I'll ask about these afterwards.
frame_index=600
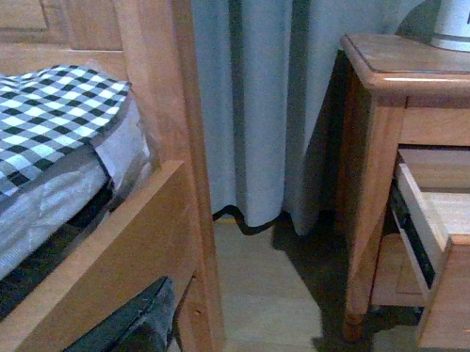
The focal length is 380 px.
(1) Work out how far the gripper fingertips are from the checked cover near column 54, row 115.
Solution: Around 30.1 cm.
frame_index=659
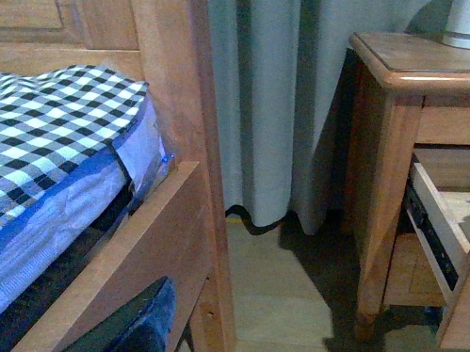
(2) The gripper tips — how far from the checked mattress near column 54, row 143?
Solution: Around 24.8 cm.
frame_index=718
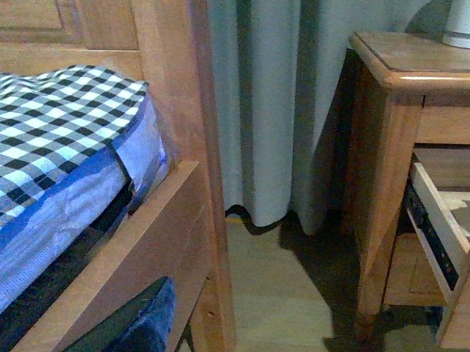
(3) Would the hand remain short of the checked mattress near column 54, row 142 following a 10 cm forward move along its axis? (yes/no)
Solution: Yes.
